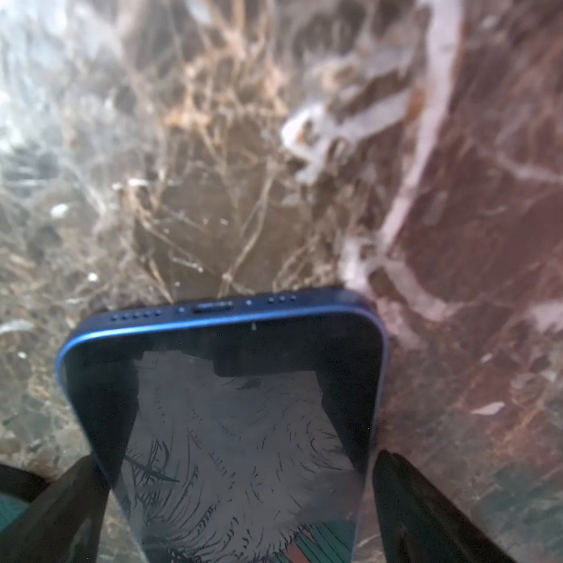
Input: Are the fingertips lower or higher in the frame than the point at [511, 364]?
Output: lower
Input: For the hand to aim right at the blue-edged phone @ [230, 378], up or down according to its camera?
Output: up
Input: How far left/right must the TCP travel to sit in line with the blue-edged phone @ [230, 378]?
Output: left 0.2 cm
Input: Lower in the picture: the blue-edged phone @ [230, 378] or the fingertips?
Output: the fingertips
